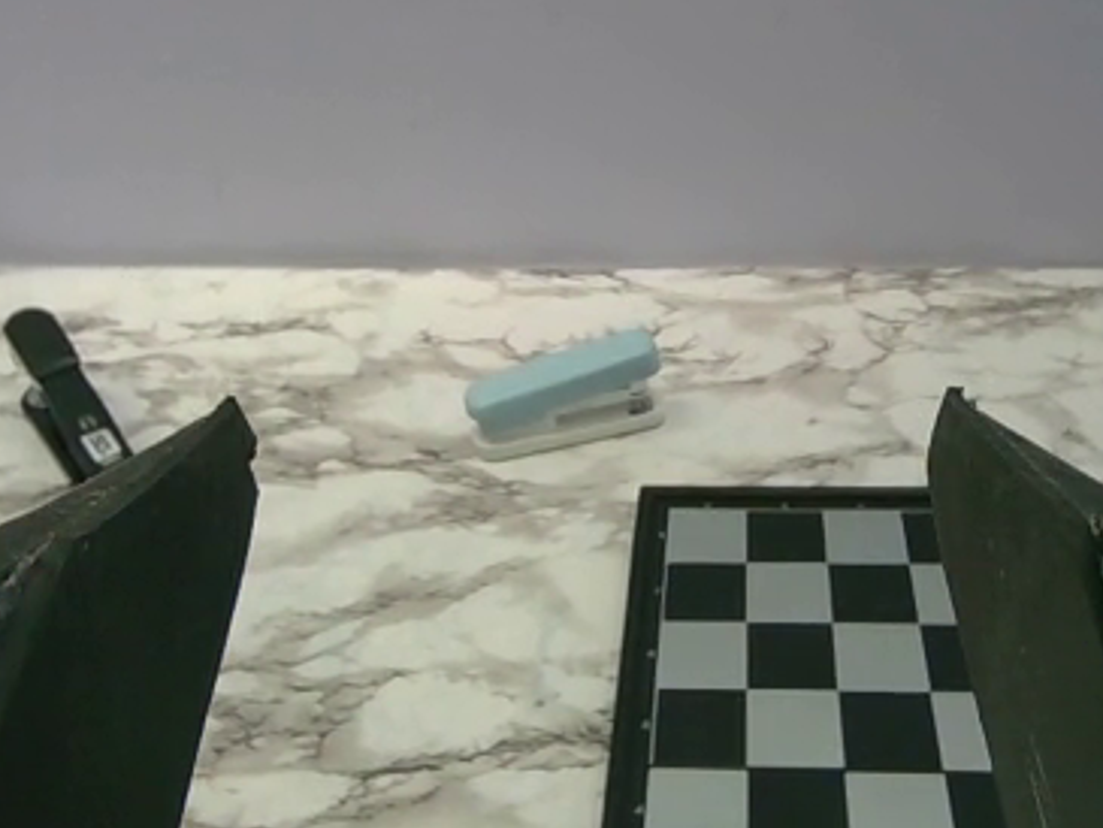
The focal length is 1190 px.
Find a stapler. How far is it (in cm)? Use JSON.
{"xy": [572, 397], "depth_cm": 62.5}
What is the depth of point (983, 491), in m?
0.127
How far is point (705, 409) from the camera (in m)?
0.663
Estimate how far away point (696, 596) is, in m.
0.513
